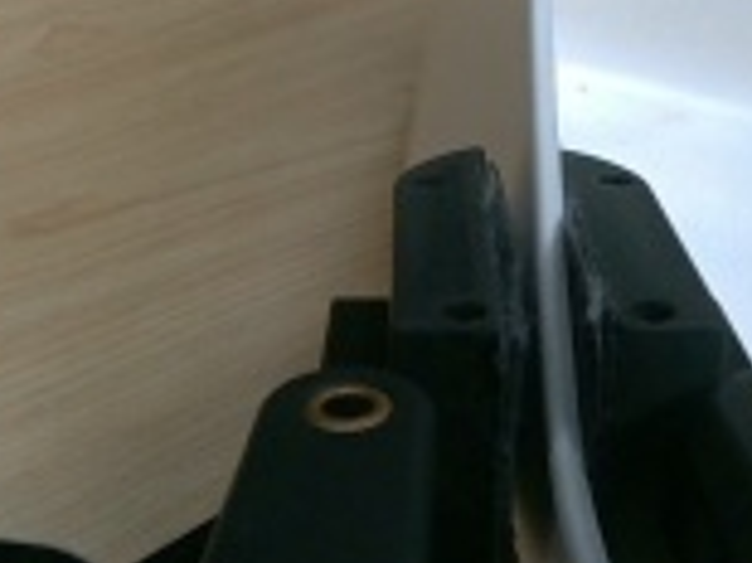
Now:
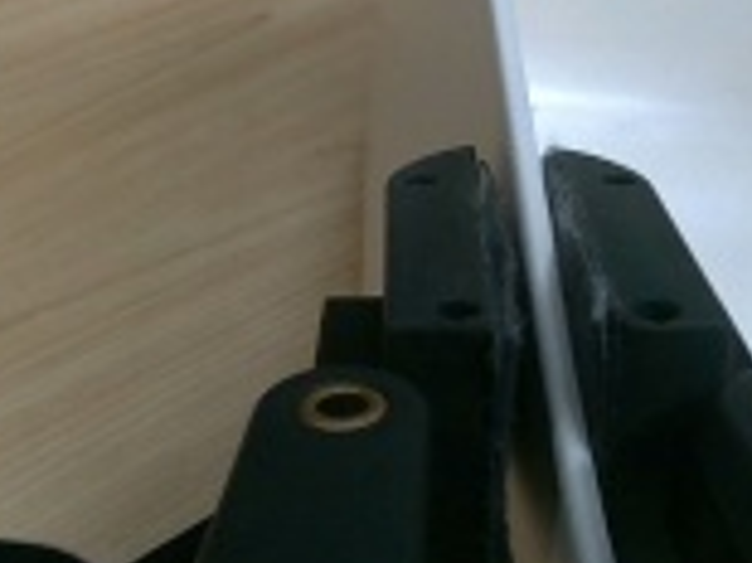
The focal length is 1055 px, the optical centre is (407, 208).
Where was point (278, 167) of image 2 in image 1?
[368, 97]
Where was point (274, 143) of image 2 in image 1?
[365, 74]
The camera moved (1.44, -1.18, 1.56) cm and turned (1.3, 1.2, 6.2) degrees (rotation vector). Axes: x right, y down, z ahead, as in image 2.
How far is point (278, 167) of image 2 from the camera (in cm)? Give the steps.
In image 1: (368, 97)
Lens distortion: small
Corrected for the turn = (368, 97) rotated by (-1.3, -1.2, -6.2) degrees = (336, 127)
Disparity in x = 336 - 278 = 58 px
Pixels from centre = 336 - 407 = -71 px
Depth = (focal length × move right - pixels from centre × move ahead) / disparity = (1055 × 1.44 - (-71) × 1.56) / 58 = (1519.2 - (-110.76)) / 58 = 1629.96 / 58 = 28.1 cm
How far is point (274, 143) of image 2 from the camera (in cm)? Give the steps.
In image 1: (365, 74)
Lens distortion: small
Corrected for the turn = (365, 74) rotated by (-1.3, -1.2, -6.2) degrees = (330, 105)
Disparity in x = 330 - 274 = 56 px
Pixels from centre = 330 - 407 = -77 px
Depth = (focal length × move right - pixels from centre × move ahead) / disparity = (1055 × 1.44 - (-77) × 1.56) / 56 = (1519.2 - (-120.12)) / 56 = 1639.32 / 56 = 29.3 cm
